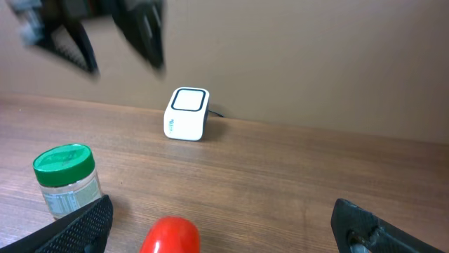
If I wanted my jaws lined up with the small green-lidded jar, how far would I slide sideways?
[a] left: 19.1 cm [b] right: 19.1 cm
a
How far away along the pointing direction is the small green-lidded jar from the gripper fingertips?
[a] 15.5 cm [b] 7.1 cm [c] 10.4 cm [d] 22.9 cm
a
